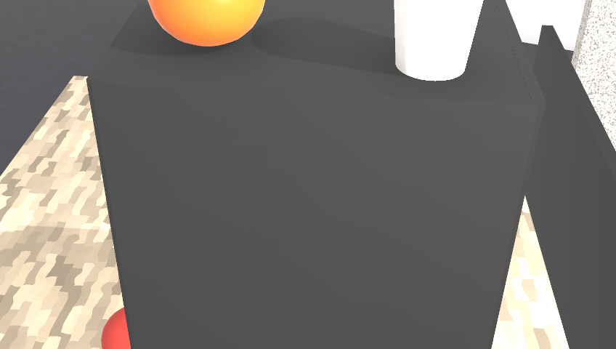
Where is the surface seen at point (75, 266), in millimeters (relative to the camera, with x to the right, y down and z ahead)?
(-322, 127, 1041)

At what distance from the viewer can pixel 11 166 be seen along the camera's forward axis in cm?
124.4

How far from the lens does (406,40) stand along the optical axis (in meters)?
0.471

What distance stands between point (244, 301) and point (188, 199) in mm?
99

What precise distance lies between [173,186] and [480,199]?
0.676 ft

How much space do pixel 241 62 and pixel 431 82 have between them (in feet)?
0.410

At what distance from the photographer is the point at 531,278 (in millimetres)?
1035

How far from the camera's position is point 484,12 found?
1.890 ft

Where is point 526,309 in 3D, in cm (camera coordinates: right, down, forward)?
(28.6, 17.7, 98.5)

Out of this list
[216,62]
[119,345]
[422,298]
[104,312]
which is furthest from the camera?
[104,312]

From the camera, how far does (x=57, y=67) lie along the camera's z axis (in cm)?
361.7

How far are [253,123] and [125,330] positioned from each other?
45.6cm

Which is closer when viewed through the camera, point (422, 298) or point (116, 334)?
point (422, 298)

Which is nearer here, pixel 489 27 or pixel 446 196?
pixel 446 196

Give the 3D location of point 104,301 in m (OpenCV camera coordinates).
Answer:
(-0.266, 0.166, 0.985)

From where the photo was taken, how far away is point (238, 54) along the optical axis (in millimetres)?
508

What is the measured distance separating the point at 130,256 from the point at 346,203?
0.166m

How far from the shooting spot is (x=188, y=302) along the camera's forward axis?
57.1cm

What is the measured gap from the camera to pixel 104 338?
0.856 m

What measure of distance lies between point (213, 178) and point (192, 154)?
0.073 ft

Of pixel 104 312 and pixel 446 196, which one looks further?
pixel 104 312

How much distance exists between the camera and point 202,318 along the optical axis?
0.579 m

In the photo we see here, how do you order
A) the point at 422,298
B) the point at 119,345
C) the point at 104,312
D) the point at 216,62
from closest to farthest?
the point at 216,62
the point at 422,298
the point at 119,345
the point at 104,312
